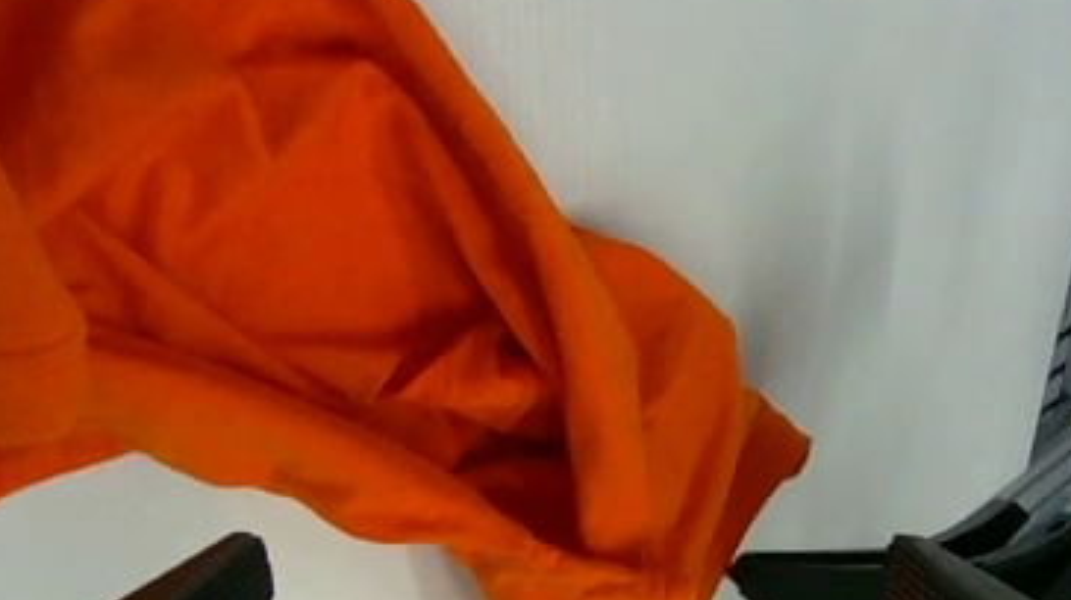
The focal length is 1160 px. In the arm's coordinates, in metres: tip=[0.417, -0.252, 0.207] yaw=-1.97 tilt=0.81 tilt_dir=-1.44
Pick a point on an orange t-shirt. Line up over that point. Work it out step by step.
Orange t-shirt: pixel (69, 154)
Where the gripper would land: (54, 212)
Gap right in the picture ≈ 0.002 m
Gap up in the picture ≈ 0.017 m
Picture right, in the arm's axes = (cos(yaw), sin(yaw)) = (cos(-1.97), sin(-1.97)) = (-0.389, -0.921)
Picture up, in the arm's axes = (-sin(yaw), cos(yaw)) = (0.921, -0.389)
Move = gap right × picture right + gap up × picture up = 0.002 × (-0.389, -0.921) + 0.017 × (0.921, -0.389) = (0.015, -0.008) m
Target = tip + move = (0.417, -0.252) + (0.015, -0.008) = (0.432, -0.260) m
Length of the move = √(0.015² + (-0.008)²) = 0.017 m
Lined up before moving (within 0.02 m)? 0.017 < 0.02, so yes
